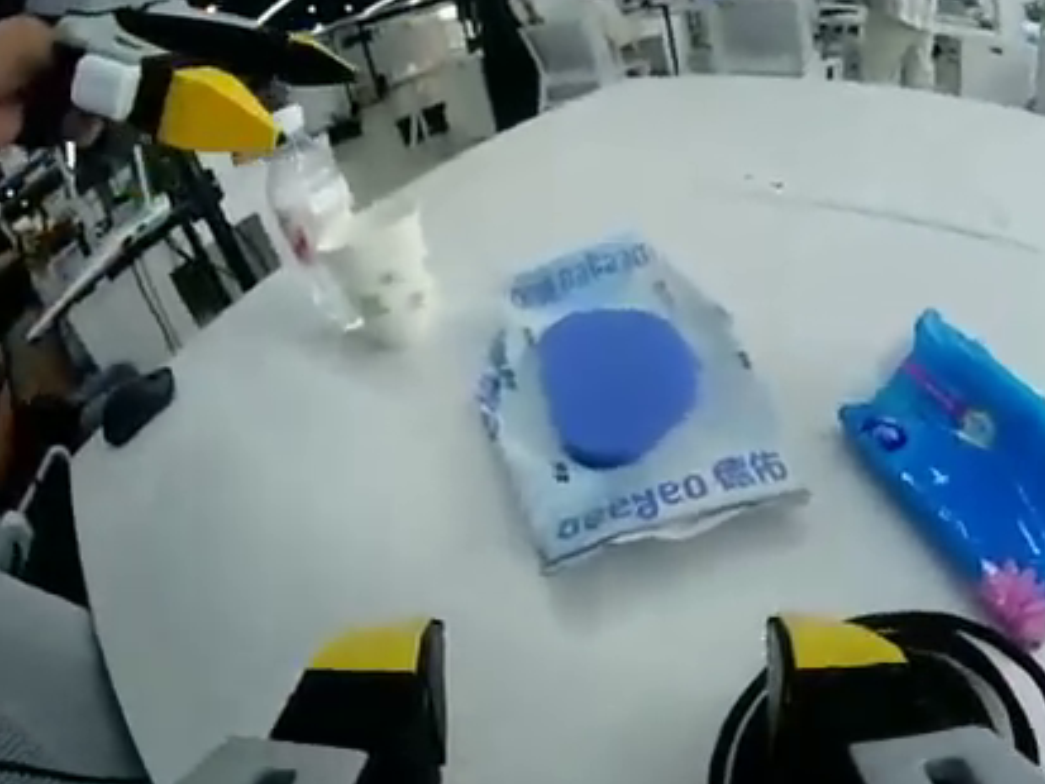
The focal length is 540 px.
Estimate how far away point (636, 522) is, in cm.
18.2
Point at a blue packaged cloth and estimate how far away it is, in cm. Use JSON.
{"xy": [717, 466], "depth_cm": 19.9}
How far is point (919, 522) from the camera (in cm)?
17.5
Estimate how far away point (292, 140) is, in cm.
29.6
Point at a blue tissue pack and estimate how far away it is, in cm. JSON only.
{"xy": [998, 479], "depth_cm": 15.9}
